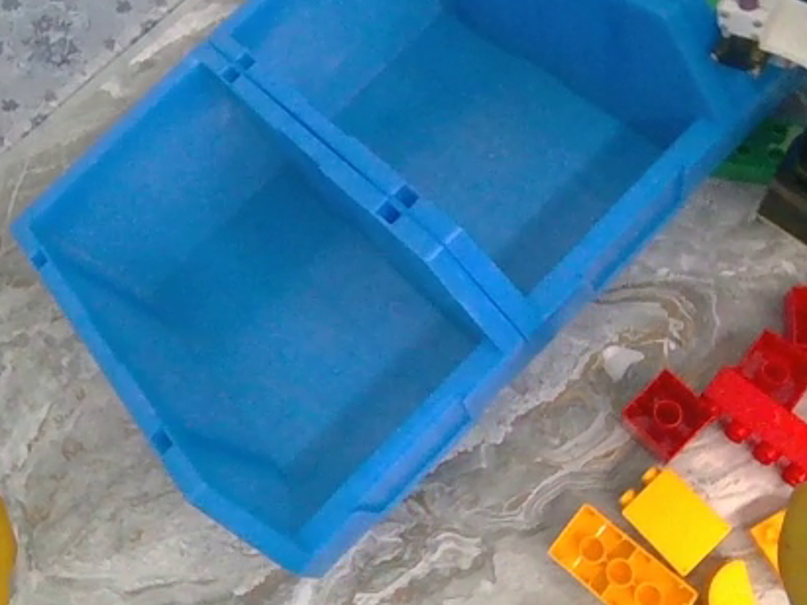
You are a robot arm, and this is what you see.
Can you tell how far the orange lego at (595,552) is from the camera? 37.8 centimeters
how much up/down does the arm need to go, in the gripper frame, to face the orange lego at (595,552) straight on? down 23.0 centimeters
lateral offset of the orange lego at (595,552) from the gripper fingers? right 10.2 centimeters
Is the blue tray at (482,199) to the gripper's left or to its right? right
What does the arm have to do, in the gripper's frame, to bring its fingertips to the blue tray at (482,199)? right 5.6 centimeters; down 10.7 centimeters; forward 36.5 centimeters
